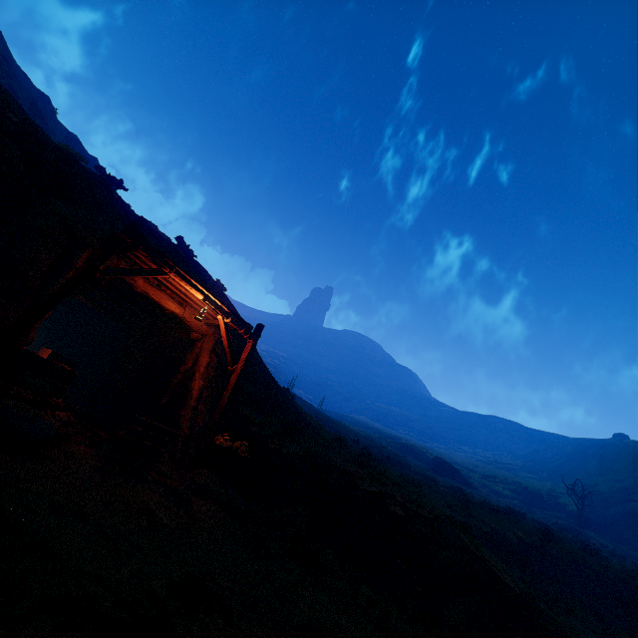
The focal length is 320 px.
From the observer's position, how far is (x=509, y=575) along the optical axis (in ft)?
32.1

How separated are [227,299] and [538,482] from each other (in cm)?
7579

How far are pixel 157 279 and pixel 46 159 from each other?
4.53 meters

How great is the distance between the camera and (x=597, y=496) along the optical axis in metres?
52.5

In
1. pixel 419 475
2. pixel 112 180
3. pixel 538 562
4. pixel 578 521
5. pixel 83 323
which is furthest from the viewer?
pixel 578 521

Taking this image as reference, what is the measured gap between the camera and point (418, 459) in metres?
55.4

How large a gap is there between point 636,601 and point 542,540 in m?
3.82

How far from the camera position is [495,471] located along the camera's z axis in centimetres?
6688

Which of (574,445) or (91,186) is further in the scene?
(574,445)

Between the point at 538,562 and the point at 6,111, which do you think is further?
the point at 538,562

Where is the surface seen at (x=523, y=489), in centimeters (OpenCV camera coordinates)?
(3476, 2901, 5412)

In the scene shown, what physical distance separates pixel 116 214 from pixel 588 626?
23545 mm

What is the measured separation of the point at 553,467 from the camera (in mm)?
72312

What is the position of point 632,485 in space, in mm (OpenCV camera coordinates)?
(50123, 26695, 51000)

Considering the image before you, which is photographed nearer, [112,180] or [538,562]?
[112,180]

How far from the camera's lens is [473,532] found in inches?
601

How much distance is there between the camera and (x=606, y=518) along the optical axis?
44.4m

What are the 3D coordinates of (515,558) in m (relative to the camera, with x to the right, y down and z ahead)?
(9.30, 11.32, 15.06)

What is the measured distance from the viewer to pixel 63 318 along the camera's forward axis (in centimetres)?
1961

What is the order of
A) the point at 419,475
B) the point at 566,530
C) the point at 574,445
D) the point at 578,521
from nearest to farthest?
the point at 419,475 < the point at 566,530 < the point at 578,521 < the point at 574,445

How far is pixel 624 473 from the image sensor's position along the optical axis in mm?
56375

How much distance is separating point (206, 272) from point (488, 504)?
2442cm

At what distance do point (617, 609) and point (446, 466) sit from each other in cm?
3532
